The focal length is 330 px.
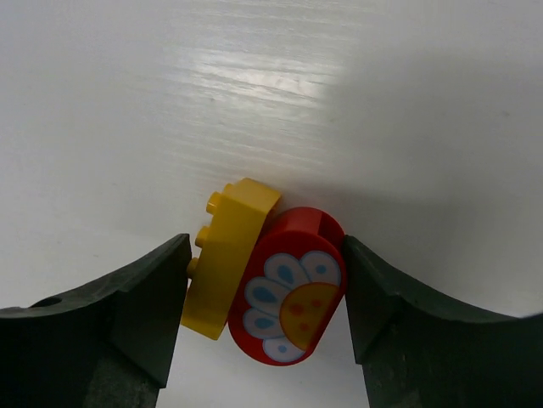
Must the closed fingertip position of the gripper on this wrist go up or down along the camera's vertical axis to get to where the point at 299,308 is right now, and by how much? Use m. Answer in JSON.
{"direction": "down", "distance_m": 0.020}

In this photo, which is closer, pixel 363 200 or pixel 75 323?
pixel 75 323

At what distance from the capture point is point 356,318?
0.113 m

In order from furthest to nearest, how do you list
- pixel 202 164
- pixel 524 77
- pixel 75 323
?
pixel 202 164
pixel 524 77
pixel 75 323

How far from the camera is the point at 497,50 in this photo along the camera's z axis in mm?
118

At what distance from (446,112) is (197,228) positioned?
11.9cm

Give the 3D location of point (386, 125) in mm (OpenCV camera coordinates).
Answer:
(43, -30, 132)

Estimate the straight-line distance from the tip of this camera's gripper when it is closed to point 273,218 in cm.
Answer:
1.3

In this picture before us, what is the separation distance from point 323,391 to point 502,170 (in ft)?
0.446

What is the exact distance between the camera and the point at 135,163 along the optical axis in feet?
0.518

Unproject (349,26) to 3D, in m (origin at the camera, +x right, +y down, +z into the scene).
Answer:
(0.026, -0.066, 0.125)

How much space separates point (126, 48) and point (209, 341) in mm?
149

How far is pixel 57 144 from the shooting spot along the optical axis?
16.3cm

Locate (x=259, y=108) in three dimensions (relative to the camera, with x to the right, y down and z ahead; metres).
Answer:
(-0.008, -0.039, 0.140)

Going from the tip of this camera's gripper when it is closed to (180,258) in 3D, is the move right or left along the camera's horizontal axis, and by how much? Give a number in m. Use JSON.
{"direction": "left", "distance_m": 0.032}

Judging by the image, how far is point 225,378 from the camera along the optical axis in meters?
0.184

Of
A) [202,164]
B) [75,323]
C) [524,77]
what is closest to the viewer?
[75,323]

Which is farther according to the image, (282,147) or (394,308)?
(282,147)

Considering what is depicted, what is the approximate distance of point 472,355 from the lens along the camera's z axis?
51mm

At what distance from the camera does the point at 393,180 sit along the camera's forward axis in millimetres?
137

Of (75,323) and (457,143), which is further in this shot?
(457,143)

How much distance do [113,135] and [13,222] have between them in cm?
8.5

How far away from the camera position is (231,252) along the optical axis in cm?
12.0

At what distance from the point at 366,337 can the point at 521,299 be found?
0.086 meters

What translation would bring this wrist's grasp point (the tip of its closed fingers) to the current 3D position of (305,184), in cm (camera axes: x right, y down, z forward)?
(1.7, -2.7, -0.4)

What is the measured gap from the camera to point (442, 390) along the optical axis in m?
0.060
